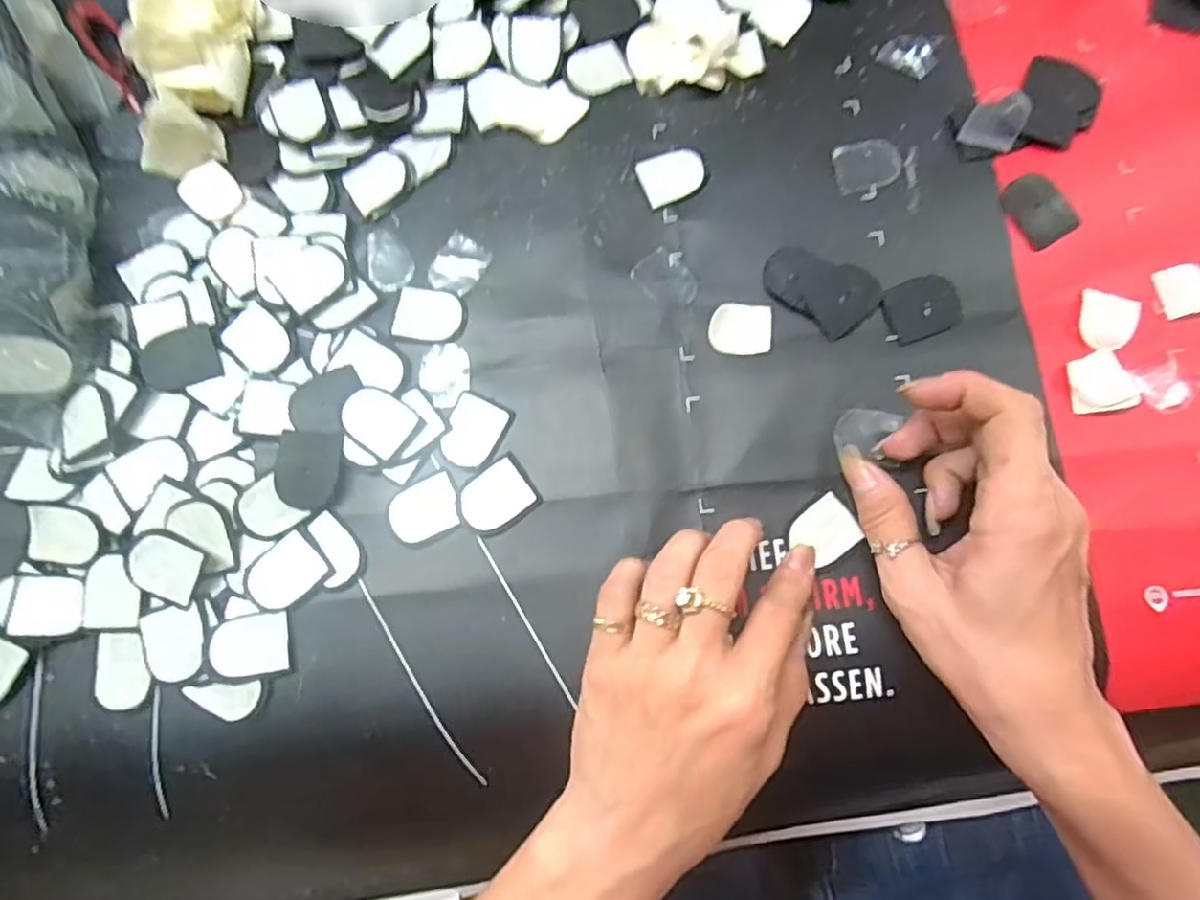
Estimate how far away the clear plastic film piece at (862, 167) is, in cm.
31.6
